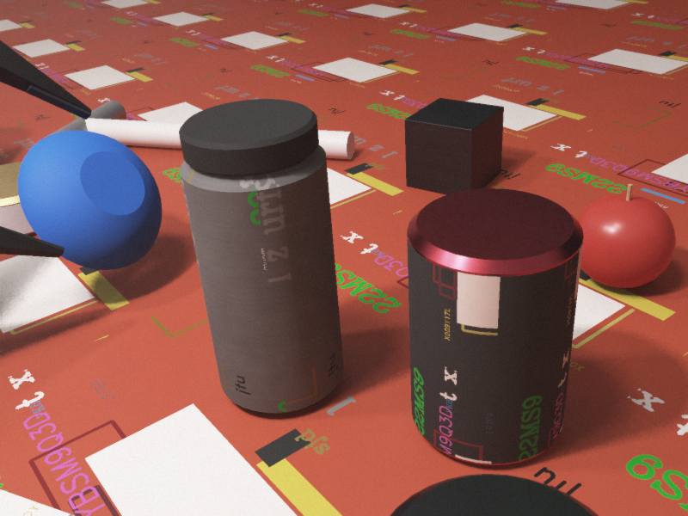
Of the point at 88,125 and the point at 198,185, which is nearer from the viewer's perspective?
the point at 198,185

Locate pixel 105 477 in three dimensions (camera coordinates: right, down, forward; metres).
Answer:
(-0.113, 0.104, 0.349)

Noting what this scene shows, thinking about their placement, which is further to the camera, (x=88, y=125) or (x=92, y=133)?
(x=88, y=125)

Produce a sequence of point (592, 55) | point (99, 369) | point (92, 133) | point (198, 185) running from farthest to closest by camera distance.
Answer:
point (592, 55) → point (92, 133) → point (99, 369) → point (198, 185)

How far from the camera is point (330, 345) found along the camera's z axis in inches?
14.61

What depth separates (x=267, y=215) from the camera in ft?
1.04

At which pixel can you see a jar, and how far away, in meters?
(265, 250), 0.325 meters

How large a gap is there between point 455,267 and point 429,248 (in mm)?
16

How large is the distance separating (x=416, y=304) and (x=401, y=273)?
0.570 feet

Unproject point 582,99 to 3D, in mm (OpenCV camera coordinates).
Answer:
(250, -166, 769)

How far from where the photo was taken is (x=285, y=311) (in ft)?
1.12

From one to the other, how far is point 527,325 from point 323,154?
0.393 feet

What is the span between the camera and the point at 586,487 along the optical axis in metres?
0.33

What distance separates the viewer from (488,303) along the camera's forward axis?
29.1 cm

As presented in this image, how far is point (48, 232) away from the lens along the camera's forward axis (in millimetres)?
436

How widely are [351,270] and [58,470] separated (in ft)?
0.73

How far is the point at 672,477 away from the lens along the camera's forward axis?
32.7 cm

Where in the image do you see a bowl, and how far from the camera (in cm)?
(90,199), 44.0 cm

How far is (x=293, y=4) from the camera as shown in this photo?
1.30 m
